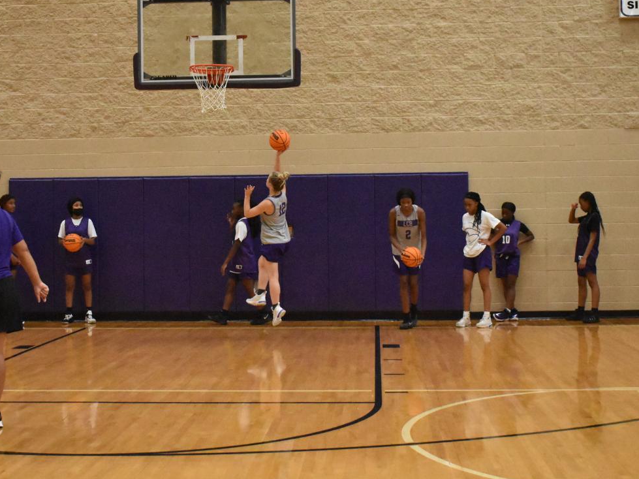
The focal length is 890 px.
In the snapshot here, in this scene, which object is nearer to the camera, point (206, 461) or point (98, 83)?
point (206, 461)

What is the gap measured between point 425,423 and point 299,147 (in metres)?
6.73

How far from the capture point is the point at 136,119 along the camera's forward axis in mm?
12228

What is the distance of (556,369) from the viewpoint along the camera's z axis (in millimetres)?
8097

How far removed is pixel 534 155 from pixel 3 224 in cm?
804

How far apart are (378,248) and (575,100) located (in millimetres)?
3288

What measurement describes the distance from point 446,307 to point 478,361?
343cm

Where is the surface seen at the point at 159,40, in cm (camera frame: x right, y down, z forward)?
(-179, -223, 983)

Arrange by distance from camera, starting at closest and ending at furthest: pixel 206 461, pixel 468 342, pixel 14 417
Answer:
pixel 206 461 → pixel 14 417 → pixel 468 342

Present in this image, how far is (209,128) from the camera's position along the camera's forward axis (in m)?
12.2

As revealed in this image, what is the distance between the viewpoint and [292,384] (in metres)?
7.47

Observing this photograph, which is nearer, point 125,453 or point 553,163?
point 125,453

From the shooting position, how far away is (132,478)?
469 centimetres

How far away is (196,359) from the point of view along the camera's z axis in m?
8.96

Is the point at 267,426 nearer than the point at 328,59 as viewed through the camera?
Yes

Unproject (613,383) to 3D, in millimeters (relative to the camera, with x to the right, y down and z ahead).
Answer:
(2388, 1170, 7380)

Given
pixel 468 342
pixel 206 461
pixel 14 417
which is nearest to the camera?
pixel 206 461

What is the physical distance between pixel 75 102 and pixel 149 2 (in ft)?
9.39

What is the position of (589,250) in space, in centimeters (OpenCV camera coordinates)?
(342, 13, 1143)

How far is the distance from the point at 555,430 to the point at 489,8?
7.67 meters

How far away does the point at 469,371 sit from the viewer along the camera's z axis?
8031 millimetres

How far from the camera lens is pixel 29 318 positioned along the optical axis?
12.4 meters

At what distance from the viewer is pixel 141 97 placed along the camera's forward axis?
1222cm
